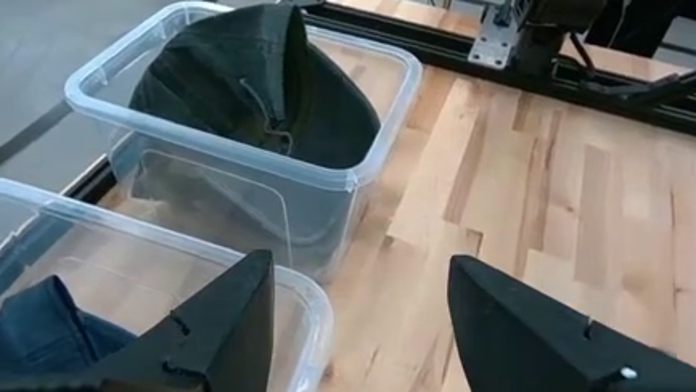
dark green hat pixel ... (261, 82)
